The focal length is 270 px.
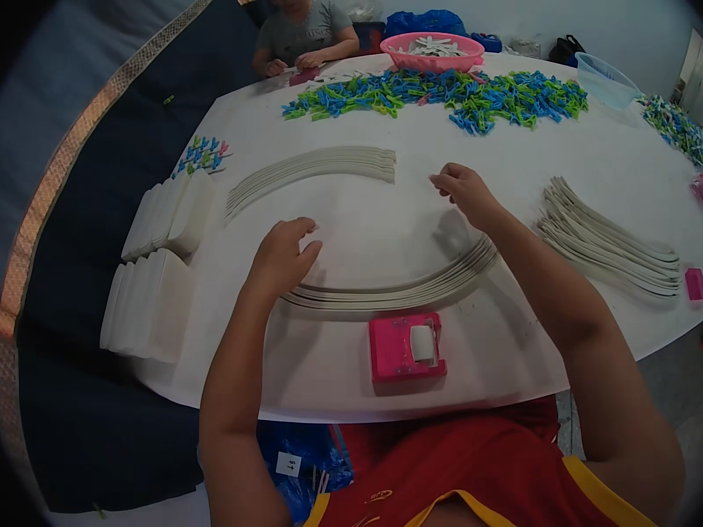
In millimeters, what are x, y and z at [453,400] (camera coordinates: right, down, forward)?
(155, 213, 356)

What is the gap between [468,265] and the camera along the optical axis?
0.42 metres

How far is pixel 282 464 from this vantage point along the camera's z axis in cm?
75.0

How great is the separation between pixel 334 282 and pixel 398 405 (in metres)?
0.23

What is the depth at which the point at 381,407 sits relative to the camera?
1.231 ft

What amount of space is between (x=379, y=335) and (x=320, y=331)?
105 millimetres

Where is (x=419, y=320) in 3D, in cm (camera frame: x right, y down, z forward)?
(10.1, 8.5, 38.5)

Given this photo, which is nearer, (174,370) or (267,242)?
(267,242)

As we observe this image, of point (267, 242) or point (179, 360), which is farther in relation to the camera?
point (179, 360)

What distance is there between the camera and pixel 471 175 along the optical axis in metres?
0.38

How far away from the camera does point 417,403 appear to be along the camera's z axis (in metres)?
0.37

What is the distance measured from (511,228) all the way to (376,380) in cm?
30.1

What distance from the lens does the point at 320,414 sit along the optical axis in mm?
389

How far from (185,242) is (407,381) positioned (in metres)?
0.56

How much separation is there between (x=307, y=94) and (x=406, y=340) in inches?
30.51

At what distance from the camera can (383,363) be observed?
0.36m

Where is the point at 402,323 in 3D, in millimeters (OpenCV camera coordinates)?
(74, 89, 386)

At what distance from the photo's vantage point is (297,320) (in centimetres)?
44.9

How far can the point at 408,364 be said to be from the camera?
0.36 metres

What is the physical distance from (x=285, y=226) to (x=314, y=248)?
5.8cm
